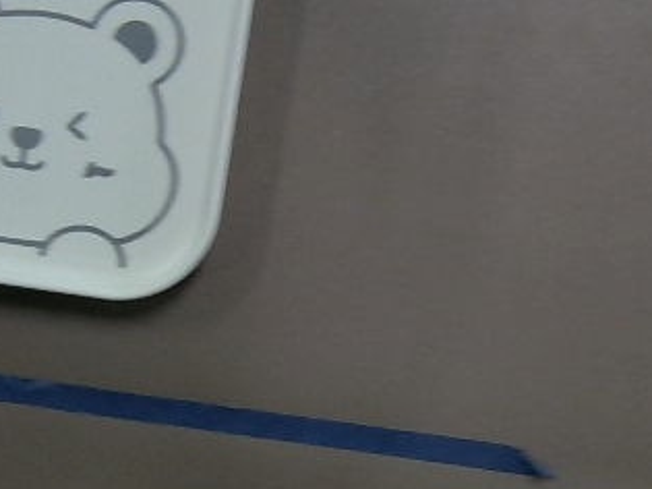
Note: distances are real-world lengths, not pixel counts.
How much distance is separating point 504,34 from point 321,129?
0.075 meters

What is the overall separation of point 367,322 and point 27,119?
144 mm

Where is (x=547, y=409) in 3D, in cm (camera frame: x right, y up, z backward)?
(8.0, -5.9, -34.2)

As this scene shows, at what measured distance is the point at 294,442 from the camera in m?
0.343

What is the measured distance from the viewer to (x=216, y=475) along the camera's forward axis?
1.123 feet

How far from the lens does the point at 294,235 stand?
13.71 inches

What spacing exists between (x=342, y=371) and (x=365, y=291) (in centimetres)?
3.0

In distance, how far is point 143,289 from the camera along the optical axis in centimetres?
34.2

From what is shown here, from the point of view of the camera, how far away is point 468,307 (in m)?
0.345

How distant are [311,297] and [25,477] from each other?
123 mm

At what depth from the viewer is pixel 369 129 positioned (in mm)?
351

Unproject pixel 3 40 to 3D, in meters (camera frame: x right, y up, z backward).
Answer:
(-0.118, 0.074, -0.353)

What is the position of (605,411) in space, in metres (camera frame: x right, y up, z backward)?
(0.100, -0.060, -0.342)

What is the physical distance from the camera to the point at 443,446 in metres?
0.342

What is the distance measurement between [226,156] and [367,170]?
0.168 feet

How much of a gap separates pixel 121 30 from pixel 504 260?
16.2 cm

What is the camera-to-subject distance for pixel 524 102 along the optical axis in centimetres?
35.1

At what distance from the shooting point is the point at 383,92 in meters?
0.352
